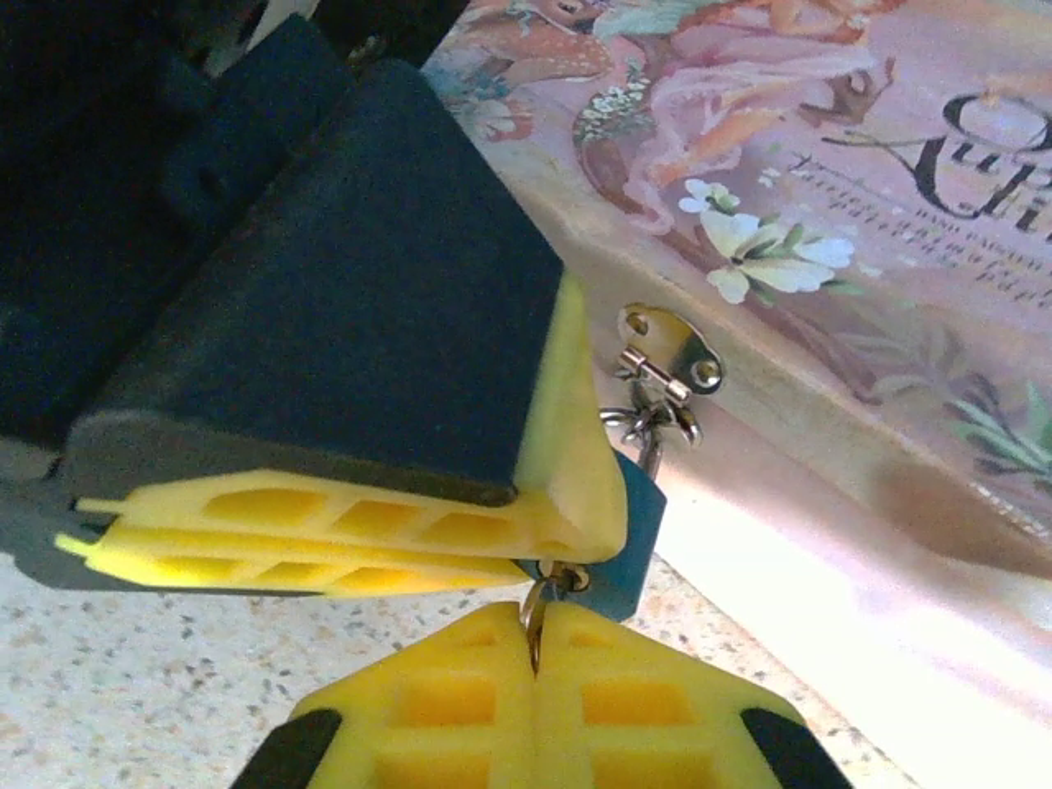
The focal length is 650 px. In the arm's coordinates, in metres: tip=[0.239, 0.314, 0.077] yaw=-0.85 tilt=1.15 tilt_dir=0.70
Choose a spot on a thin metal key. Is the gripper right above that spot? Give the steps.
Thin metal key: at (533, 622)
Going straight down, the gripper lands at: (538, 640)
Error right in the image ≈ -0.001 m
Error up in the image ≈ -0.002 m
Image right, in the arm's axes = (cos(yaw), sin(yaw)) = (cos(-0.85), sin(-0.85)) = (0.660, -0.751)
Image up, in the arm's axes = (-sin(yaw), cos(yaw)) = (0.751, 0.660)
Move = error right · image right + error up · image up = -0.001 · (0.660, -0.751) + (-0.002) · (0.751, 0.660) = (-0.002, -0.001) m
Target = tip + move = (0.239, 0.314) + (-0.002, -0.001) = (0.237, 0.313) m
Length of the move = √((-0.002)² + (-0.001)²) = 0.002 m
Lined up (within 0.02 m)? 0.002 < 0.02, so yes
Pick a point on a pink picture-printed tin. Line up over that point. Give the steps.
Pink picture-printed tin: at (788, 198)
Going straight down, the gripper lands at: (538, 640)
Error right in the image ≈ 0.050 m
Error up in the image ≈ 0.080 m
Image right, in the arm's axes = (cos(yaw), sin(yaw)) = (cos(-0.85), sin(-0.85)) = (0.660, -0.751)
Image up, in the arm's axes = (-sin(yaw), cos(yaw)) = (0.751, 0.660)
Move = error right · image right + error up · image up = 0.050 · (0.660, -0.751) + 0.080 · (0.751, 0.660) = (0.093, 0.015) m
Target = tip + move = (0.239, 0.314) + (0.093, 0.015) = (0.332, 0.329) m
Length of the move = √(0.093² + 0.015²) = 0.094 m
Lined up to begin with (within 0.02 m)? 0.094 ≥ 0.02, so no
